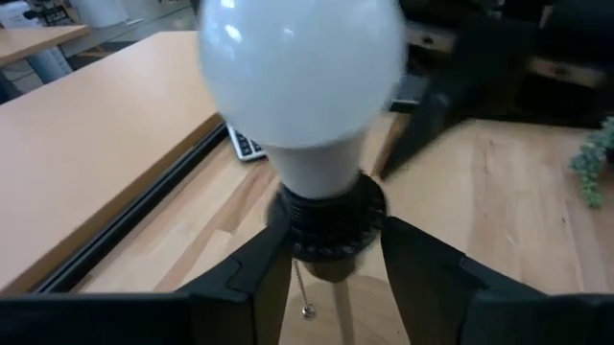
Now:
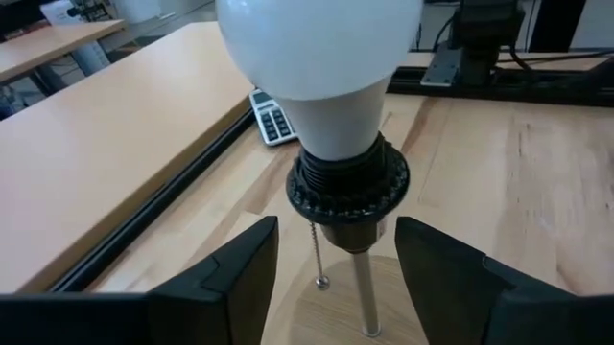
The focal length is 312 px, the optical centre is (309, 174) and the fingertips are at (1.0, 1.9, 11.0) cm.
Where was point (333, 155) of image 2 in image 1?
[314, 194]
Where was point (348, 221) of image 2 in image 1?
[330, 259]
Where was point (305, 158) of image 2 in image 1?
[286, 195]
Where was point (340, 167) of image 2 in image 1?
[321, 205]
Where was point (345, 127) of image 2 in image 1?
[329, 172]
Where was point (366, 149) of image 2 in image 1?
[348, 189]
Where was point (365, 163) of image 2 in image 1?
[346, 202]
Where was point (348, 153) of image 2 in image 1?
[329, 192]
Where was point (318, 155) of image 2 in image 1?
[300, 193]
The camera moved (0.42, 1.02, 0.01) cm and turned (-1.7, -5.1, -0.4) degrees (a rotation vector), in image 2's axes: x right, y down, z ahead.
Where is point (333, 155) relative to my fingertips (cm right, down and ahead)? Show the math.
Same point in image 1: (314, 194)
Lens distortion: small
With the camera's turn undone = (314, 194) rotated by (1.7, 5.1, 0.4) degrees = (342, 185)
Parallax in y = 185 - 155 = 30 px
Pixels from centre = 185 - 174 = 11 px
Depth = (focal length · move down - pixels from centre · move ahead) / parallax = (312 · 1.02 - 11 · 0.01) / 30 = (318.24 - 0.11) / 30 = 318.13 / 30 = 10.6 cm
Right of the camera = (x - centre x) · depth / focal length = (333 - 309) · 10.6 / 312 = 0.8 cm
Down from the camera = (y - centre y) · depth / focal length = (155 - 174) · 10.6 / 312 = -0.6 cm
From the fingertips = (right, down, depth) - fingertips = (0.8, -0.6, 10.6) - (1.0, 1.9, 11.0) = (-0.2, -2.5, -0.4) cm
Would closing now pinch that exact spot? no
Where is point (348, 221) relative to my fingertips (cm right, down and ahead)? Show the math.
Same point in image 1: (330, 259)
Lens distortion: small
With the camera's turn undone = (330, 259) rotated by (1.7, 5.1, 0.4) degrees = (357, 250)
Parallax in y = 250 - 221 = 29 px
Pixels from centre = 250 - 174 = 76 px
Depth = (focal length · move down - pixels from centre · move ahead) / parallax = (312 · 1.02 - 76 · 0.01) / 29 = (318.24 - 0.76) / 29 = 317.48 / 29 = 10.9 cm
Right of the camera = (x - centre x) · depth / focal length = (348 - 309) · 10.9 / 312 = 1.4 cm
Down from the camera = (y - centre y) · depth / focal length = (221 - 174) · 10.9 / 312 = 1.6 cm
From the fingertips = (right, down, depth) - fingertips = (1.4, 1.6, 10.9) - (1.0, 1.9, 11.0) = (0.4, -0.3, -0.1) cm
Would closing now pinch that exact spot? yes
